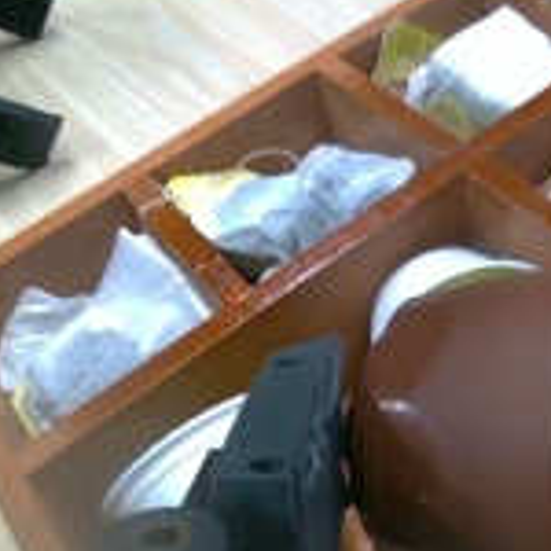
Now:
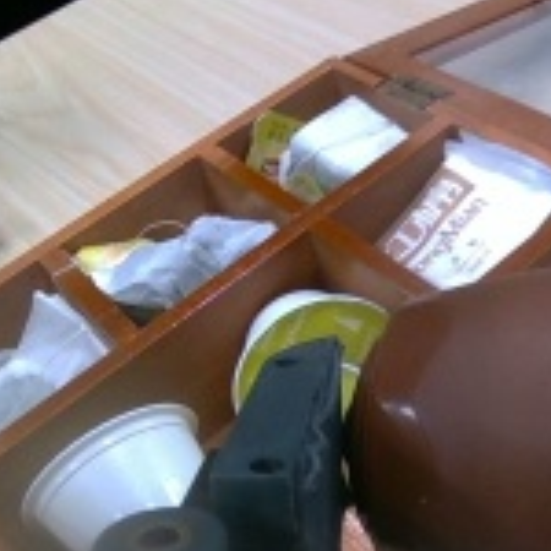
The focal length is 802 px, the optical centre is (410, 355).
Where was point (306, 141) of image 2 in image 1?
[448, 60]
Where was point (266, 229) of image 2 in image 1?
[402, 168]
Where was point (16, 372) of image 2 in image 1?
[92, 326]
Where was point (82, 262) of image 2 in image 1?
[176, 196]
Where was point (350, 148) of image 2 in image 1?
[505, 73]
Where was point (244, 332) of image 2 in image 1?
[374, 298]
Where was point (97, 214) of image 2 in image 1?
[193, 136]
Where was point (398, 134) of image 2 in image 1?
out of view
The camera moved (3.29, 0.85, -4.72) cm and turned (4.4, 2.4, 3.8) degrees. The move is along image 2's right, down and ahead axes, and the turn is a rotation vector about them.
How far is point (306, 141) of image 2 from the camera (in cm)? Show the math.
Same point in image 1: (448, 60)
Lens distortion: small
Corrected for the turn = (448, 60) rotated by (-4.4, -2.4, -3.8) degrees = (397, 128)
Parallax in x = 397 - 306 = 91 px
Pixels from centre = 397 - 410 = -13 px
Depth = (focal length * move right - pixels from centre * move ahead) / parallax = (802 * 3.29 - (-13) * (-4.72)) / 91 = (2638.58 - 61.36) / 91 = 2577.22 / 91 = 28.3 cm
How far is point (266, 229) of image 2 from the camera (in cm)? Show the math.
Same point in image 1: (402, 168)
Lens distortion: small
Corrected for the turn = (402, 168) rotated by (-4.4, -2.4, -3.8) degrees = (359, 234)
Parallax in x = 359 - 266 = 93 px
Pixels from centre = 359 - 410 = -51 px
Depth = (focal length * move right - pixels from centre * move ahead) / parallax = (802 * 3.29 - (-51) * (-4.72)) / 93 = (2638.58 - 240.72) / 93 = 2397.86 / 93 = 25.8 cm
